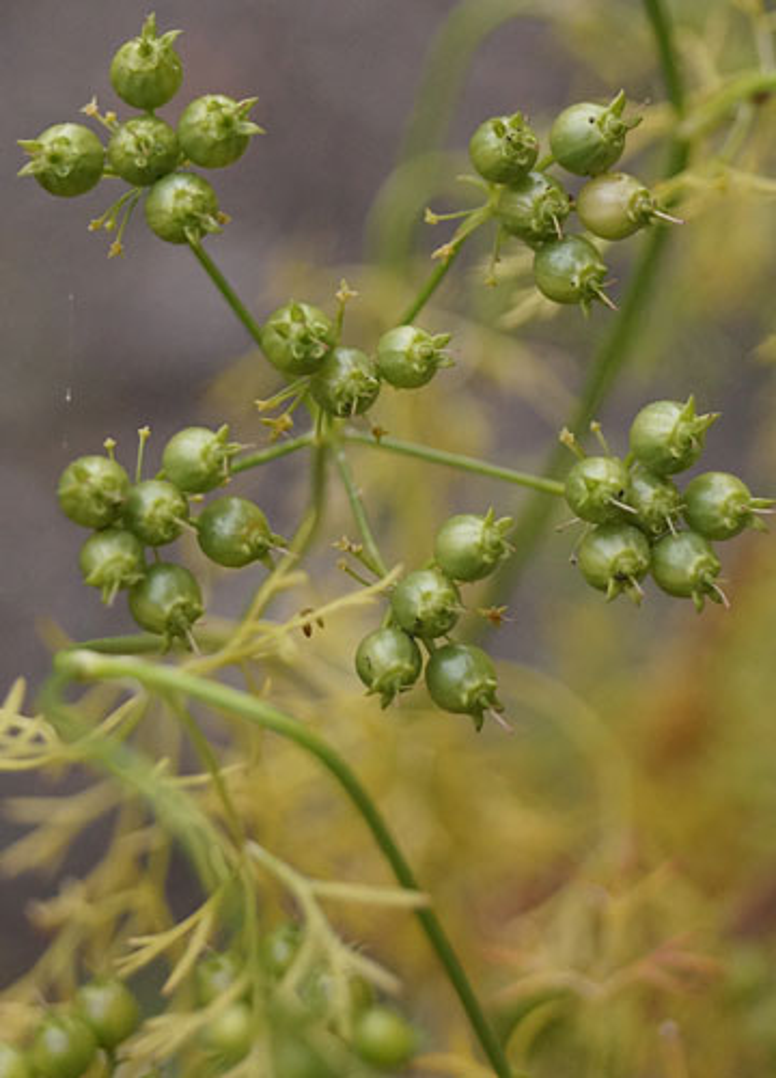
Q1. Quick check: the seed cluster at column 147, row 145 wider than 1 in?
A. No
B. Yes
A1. A

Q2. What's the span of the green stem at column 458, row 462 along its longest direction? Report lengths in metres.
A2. 0.014 m

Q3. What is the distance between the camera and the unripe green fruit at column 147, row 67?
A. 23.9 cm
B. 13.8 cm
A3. B

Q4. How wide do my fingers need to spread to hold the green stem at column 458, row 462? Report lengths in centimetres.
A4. 0.1 cm

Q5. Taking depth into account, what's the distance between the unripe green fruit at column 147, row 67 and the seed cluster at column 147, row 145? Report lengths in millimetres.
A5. 5 mm

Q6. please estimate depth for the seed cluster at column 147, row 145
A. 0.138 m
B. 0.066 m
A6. A

